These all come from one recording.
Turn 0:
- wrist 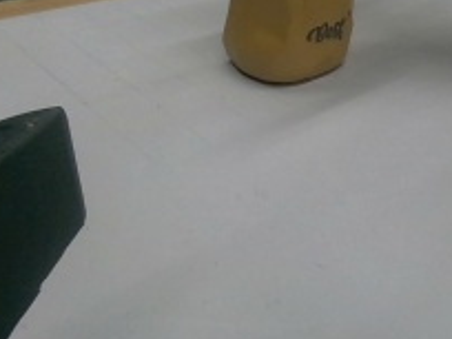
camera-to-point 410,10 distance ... 42 cm
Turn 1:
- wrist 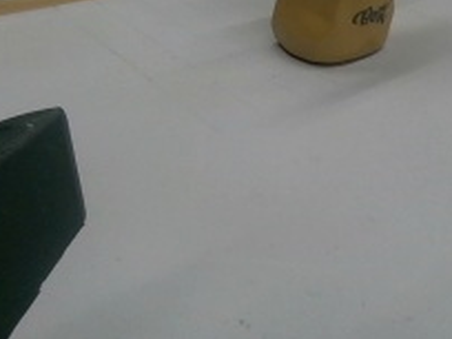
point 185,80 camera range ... 30 cm
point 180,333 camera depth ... 16 cm
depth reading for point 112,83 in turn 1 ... 30 cm
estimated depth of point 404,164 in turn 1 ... 23 cm
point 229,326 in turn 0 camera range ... 16 cm
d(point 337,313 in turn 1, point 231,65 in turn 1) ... 20 cm
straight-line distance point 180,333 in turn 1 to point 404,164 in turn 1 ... 13 cm
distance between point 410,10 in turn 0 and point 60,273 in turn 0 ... 37 cm
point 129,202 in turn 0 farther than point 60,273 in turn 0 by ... 3 cm
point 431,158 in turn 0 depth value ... 24 cm
